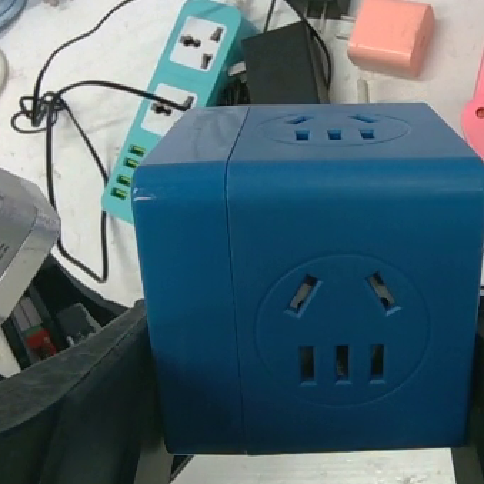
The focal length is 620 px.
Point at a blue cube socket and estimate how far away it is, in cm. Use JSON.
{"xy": [310, 203], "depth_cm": 10.1}
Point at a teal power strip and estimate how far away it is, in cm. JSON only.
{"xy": [202, 53], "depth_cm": 41.1}
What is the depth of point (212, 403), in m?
0.113
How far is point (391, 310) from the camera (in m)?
0.107
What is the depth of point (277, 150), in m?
0.110
